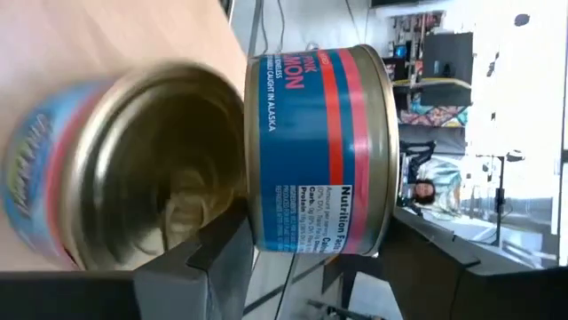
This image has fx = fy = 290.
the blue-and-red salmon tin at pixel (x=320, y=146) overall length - 7 centimetres
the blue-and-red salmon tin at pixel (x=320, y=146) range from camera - 8 centimetres
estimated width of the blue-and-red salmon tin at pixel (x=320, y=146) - 5 centimetres
